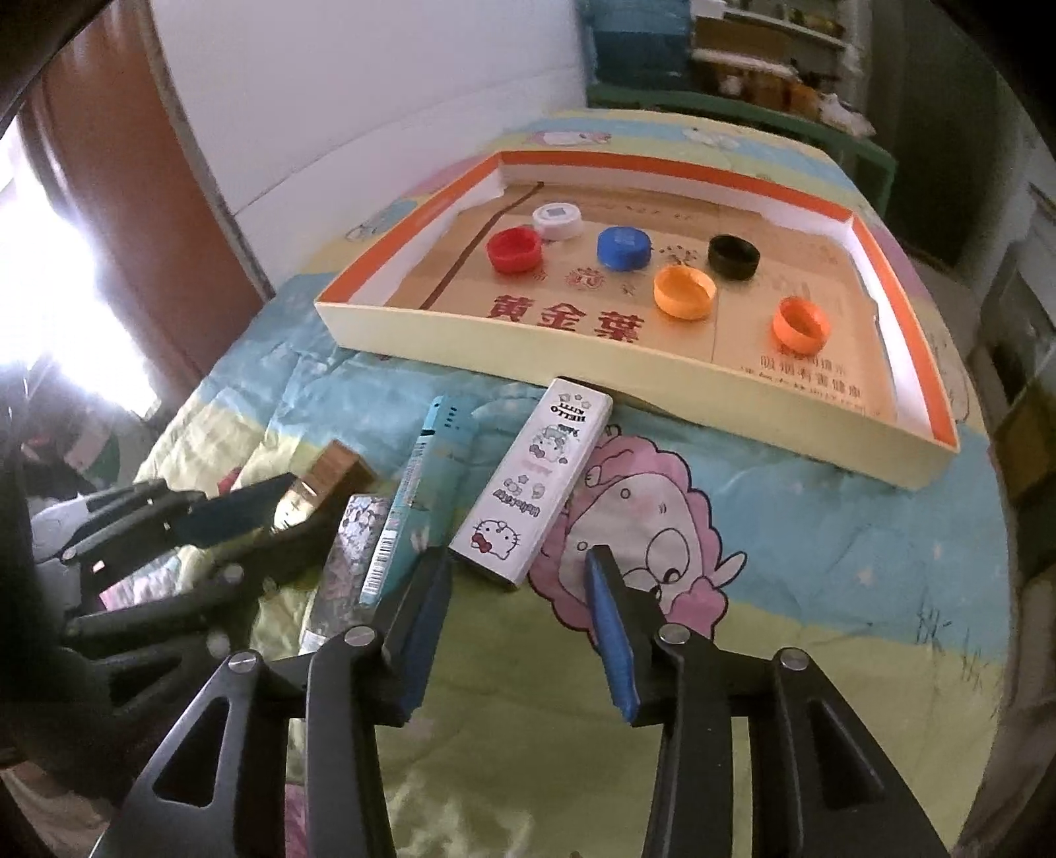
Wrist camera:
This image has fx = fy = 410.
> Please work out how wide the Hello Kitty case located at column 522, row 499 is. Answer in meters.
I'd say 0.025 m.
> How far does the orange-rimmed box located at column 420, row 296 sit from the Hello Kitty case located at column 522, row 499? Answer in meters.
Just about 0.145 m.
> Which of these two is further from the camera: the Hello Kitty case located at column 522, row 499, the orange-rimmed box located at column 420, row 296?
The orange-rimmed box is farther.
